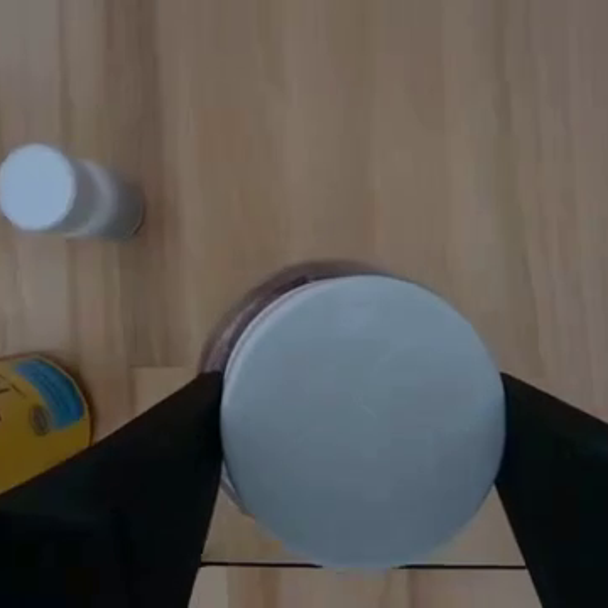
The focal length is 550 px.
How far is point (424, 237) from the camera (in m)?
0.221
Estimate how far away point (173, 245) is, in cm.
27.7
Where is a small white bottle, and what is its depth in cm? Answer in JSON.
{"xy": [66, 196], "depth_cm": 21.1}
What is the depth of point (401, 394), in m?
0.096
